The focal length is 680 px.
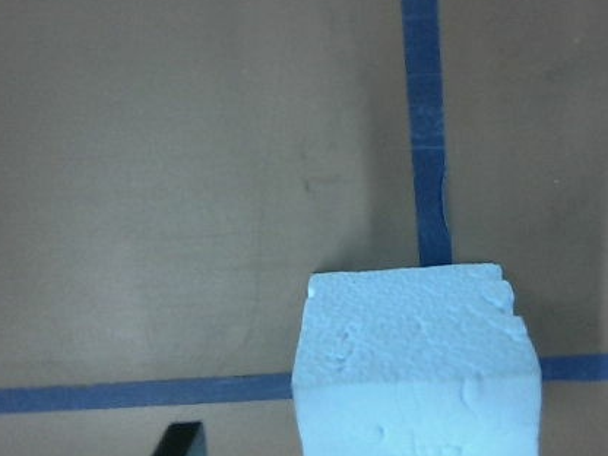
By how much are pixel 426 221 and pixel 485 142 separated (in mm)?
30

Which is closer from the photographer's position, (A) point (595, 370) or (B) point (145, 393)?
(A) point (595, 370)

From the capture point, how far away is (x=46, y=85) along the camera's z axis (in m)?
0.200

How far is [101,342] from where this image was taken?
0.229m

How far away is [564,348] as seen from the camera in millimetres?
212

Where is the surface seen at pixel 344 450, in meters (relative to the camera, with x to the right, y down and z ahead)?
(0.010, 0.052, 0.163)

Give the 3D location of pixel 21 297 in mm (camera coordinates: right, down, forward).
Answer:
(-90, 22, 226)

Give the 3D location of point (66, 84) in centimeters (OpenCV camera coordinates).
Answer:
(-6.8, -4.1, 19.9)

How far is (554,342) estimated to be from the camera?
212mm

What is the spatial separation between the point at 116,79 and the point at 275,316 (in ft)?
0.283

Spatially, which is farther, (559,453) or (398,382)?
(559,453)

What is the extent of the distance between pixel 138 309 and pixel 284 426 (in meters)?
0.062

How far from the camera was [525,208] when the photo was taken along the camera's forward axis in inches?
7.75

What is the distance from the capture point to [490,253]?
0.668 feet

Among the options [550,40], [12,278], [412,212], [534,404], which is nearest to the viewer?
[534,404]

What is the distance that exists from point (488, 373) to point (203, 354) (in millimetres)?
105

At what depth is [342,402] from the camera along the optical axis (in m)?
0.158

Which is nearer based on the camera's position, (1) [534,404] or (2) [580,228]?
(1) [534,404]

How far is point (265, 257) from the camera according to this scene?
212mm

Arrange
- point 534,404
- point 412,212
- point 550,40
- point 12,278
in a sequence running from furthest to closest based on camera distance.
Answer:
point 12,278, point 412,212, point 550,40, point 534,404

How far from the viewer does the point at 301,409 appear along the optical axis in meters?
0.160

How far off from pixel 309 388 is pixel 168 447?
35 mm

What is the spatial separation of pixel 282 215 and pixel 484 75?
7.2 cm
